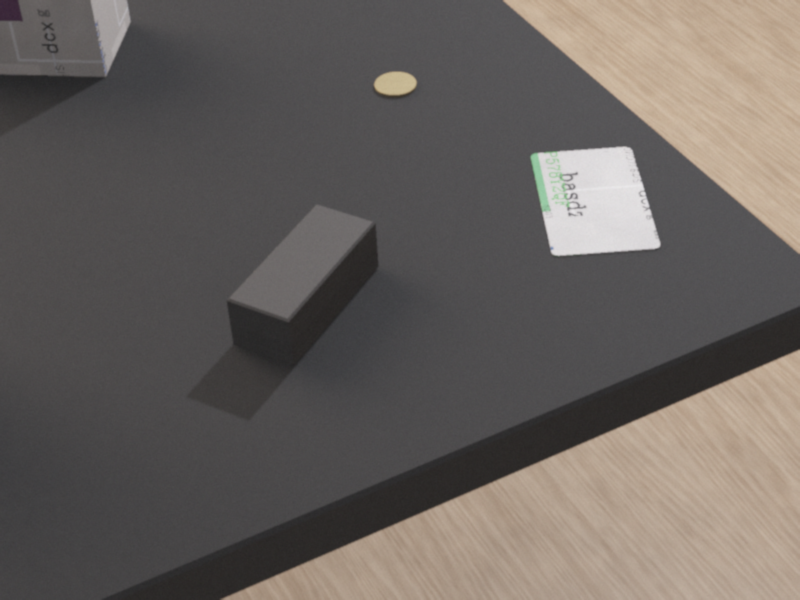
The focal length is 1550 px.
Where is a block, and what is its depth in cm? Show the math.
Location: (303, 284)
Edge pixels: (246, 349), (358, 217)
Size in the image = √((358 − 246)² + (349 − 217)²) = 173 px
Real size ≈ 8.5 cm
Depth = focal length × real size ÷ size in the image = 1550 × 8.5 ÷ 173 = 76.2 cm
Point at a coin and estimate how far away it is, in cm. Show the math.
Location: (395, 84)
Edge pixels: (375, 85), (416, 85)
Size in the image = 416 − 375 = 41 px
Real size ≈ 2.3 cm
Depth = focal length × real size ÷ size in the image = 1550 × 2.3 ÷ 41 = 87.0 cm
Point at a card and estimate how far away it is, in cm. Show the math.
Location: (593, 202)
Edge pixels: (541, 205), (645, 197)
Size in the image = √((645 − 541)² + (205 − 197)²) = 104 px
Real size ≈ 5.4 cm
Depth = focal length × real size ÷ size in the image = 1550 × 5.4 ÷ 104 = 80.5 cm
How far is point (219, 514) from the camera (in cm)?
64.9
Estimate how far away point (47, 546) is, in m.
0.640
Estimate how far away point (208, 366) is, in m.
0.718
